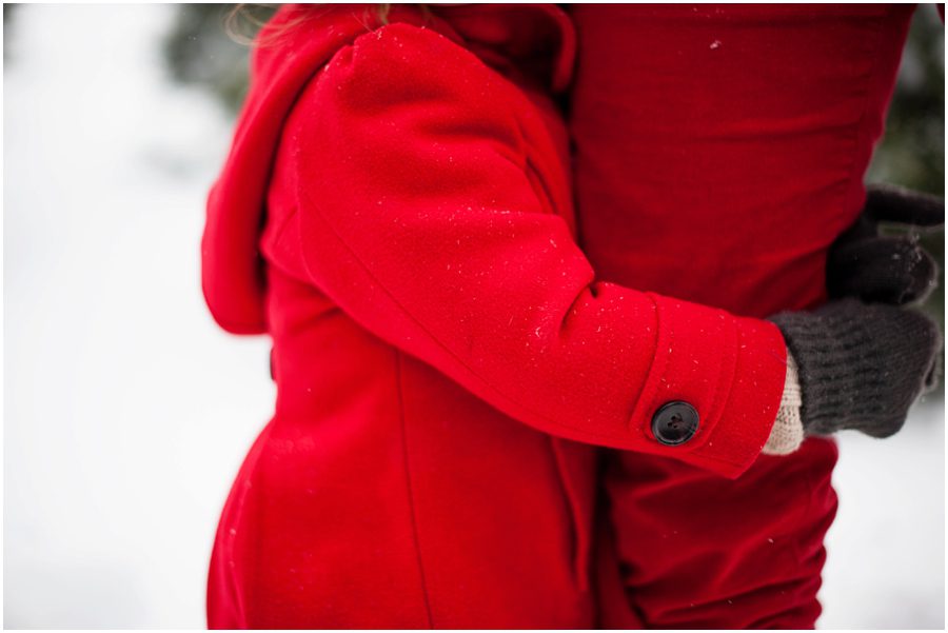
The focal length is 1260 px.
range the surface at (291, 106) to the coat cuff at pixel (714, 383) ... 37.1 cm.
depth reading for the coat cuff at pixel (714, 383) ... 88.7 cm.
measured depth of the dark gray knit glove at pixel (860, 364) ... 93.5 cm.
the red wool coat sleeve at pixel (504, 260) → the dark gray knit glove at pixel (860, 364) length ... 28.1 cm.
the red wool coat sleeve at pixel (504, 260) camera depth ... 88.1 cm.
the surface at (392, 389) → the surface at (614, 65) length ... 30.9 cm.
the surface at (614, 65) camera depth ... 99.6 cm.
